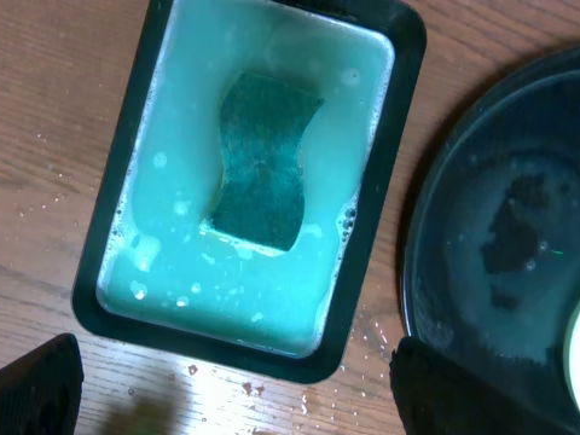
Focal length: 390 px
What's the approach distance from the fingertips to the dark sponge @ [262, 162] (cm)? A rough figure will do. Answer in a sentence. Along the gripper's pointing direction, the dark sponge @ [262, 162] lies ahead of the fingertips by 21 cm.
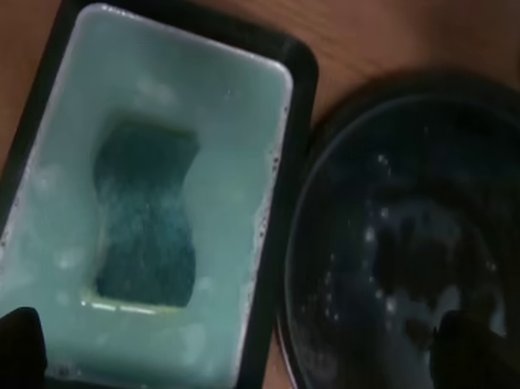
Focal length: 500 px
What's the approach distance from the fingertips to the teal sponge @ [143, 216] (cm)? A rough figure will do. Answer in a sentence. Along the gripper's pointing direction, the teal sponge @ [143, 216] lies ahead of the fingertips by 22 cm.
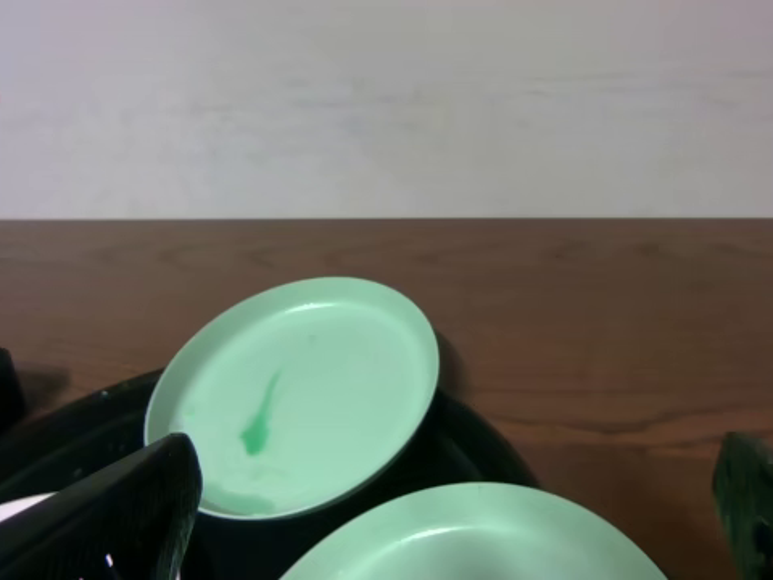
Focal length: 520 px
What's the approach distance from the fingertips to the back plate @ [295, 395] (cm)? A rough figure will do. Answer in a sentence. Along the gripper's pointing direction, the back plate @ [295, 395] lies ahead of the fingertips by 20 cm.
